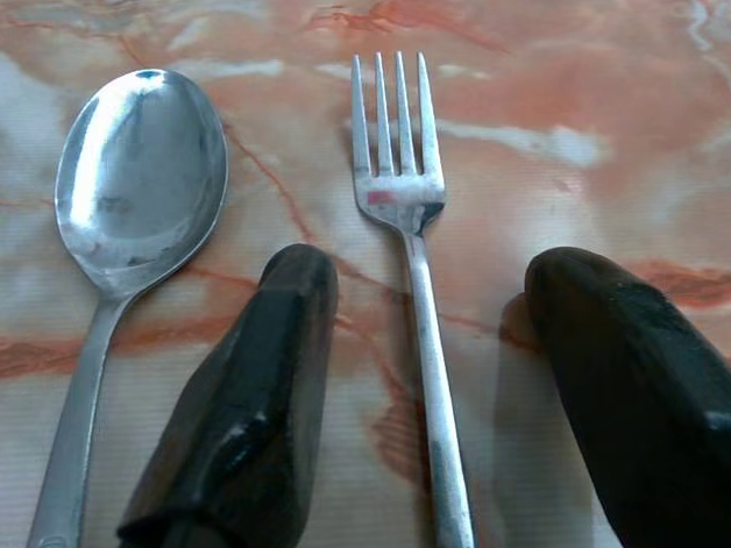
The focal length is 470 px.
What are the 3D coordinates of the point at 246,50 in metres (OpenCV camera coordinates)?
(-0.040, -0.075, 0.155)

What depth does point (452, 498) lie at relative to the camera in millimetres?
80

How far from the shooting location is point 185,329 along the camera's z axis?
102 millimetres

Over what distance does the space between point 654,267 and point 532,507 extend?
0.066 meters

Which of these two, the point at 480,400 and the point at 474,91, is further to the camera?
the point at 474,91

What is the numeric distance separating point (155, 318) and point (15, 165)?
0.216ft

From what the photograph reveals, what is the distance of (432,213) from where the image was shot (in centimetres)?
11.5

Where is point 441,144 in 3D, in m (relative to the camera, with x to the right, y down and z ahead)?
(0.021, -0.036, 0.132)

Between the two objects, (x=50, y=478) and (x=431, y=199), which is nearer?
(x=50, y=478)

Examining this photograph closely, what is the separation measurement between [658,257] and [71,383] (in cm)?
13.3

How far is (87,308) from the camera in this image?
10.4 centimetres

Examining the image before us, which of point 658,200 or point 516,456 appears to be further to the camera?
point 658,200

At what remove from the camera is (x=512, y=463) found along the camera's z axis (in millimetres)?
87

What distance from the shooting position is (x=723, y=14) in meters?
0.163

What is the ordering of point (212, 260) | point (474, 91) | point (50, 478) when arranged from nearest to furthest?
point (50, 478) → point (212, 260) → point (474, 91)

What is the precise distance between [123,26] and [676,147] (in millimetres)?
182

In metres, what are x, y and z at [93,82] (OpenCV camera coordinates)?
(-0.086, -0.061, 0.146)

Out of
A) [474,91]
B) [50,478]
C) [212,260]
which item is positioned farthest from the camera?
[474,91]

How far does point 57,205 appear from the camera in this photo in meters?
0.113

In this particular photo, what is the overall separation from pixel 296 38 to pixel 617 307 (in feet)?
0.449

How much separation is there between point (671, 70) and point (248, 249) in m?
0.146

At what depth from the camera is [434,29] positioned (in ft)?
0.528

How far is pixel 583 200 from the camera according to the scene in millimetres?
124
